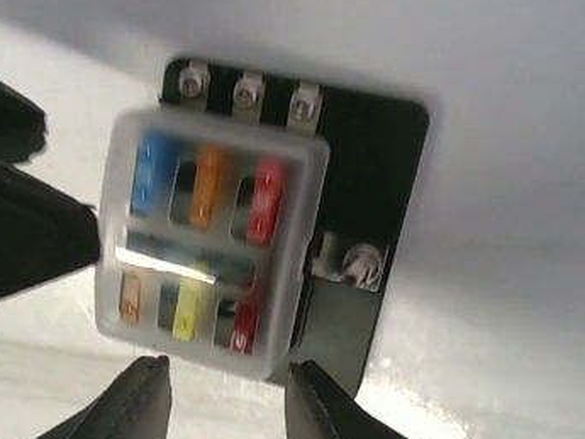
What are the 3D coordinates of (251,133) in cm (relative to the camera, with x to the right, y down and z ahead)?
(-1.0, -2.0, 16.2)

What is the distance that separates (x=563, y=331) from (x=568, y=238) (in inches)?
0.95

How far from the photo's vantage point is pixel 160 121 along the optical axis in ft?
0.540

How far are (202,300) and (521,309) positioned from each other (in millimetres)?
81

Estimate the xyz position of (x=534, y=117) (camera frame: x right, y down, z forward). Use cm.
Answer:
(5.6, -2.3, 16.4)

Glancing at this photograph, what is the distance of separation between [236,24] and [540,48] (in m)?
0.074

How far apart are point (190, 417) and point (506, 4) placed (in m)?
0.146

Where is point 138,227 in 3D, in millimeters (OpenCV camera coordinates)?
(-38, 2, 164)

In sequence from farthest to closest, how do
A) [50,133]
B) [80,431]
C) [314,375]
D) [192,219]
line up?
[50,133] > [192,219] > [314,375] > [80,431]

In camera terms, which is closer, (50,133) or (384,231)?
(384,231)

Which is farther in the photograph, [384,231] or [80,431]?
[384,231]

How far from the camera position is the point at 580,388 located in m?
0.173

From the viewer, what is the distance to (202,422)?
206mm

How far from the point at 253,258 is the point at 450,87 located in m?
0.063

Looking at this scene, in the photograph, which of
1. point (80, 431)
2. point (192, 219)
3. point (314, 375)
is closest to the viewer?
point (80, 431)

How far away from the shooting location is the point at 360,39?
0.560 feet

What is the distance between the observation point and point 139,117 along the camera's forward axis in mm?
168

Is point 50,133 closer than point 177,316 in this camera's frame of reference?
No

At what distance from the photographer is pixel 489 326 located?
176 mm

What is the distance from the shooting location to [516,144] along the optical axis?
16.6cm

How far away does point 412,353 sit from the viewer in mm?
183

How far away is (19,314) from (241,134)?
0.362 ft

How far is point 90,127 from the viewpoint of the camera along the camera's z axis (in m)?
0.195
